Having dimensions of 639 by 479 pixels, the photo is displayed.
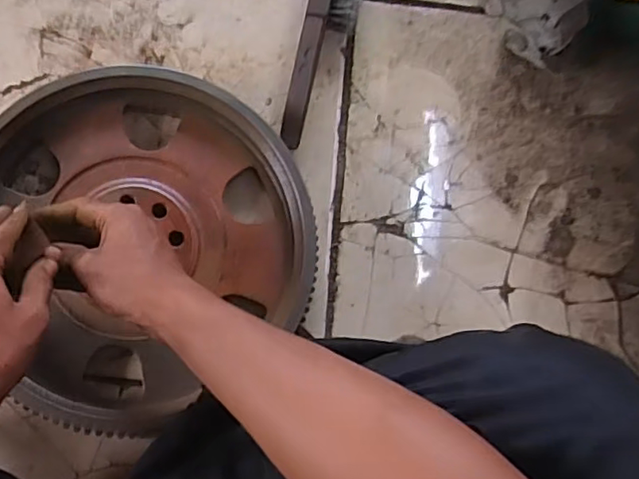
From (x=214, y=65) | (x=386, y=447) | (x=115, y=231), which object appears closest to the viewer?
(x=386, y=447)

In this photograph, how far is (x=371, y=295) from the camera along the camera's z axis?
0.57 meters

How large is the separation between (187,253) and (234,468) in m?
0.20

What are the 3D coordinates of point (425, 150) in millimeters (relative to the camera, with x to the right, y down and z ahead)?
(96, -85, 615)

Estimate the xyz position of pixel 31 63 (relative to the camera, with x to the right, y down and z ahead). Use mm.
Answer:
(-279, -169, 546)

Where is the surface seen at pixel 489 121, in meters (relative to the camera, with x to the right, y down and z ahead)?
(0.158, -0.114, 0.631)

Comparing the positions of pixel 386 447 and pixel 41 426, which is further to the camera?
pixel 41 426

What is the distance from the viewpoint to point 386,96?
24.31 inches

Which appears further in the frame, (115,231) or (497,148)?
(497,148)

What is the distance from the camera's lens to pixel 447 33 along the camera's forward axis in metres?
0.64

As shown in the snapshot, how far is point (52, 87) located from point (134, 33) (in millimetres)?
119

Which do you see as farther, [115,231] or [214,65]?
[214,65]

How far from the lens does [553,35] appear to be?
1.957ft

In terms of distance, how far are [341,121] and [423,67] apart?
0.10 metres

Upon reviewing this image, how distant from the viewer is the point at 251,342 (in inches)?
13.91

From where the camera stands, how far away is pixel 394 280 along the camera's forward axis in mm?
582

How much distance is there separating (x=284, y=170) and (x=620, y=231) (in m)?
0.33

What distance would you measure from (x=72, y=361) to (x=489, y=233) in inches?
15.96

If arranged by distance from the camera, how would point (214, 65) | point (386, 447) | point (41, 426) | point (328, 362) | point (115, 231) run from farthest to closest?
point (214, 65) > point (41, 426) > point (115, 231) > point (328, 362) > point (386, 447)

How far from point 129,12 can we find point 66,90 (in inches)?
5.03

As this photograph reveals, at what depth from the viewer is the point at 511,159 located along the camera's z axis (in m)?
0.63

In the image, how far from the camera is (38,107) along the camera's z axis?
0.49 m

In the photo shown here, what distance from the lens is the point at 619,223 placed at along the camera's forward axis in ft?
2.07
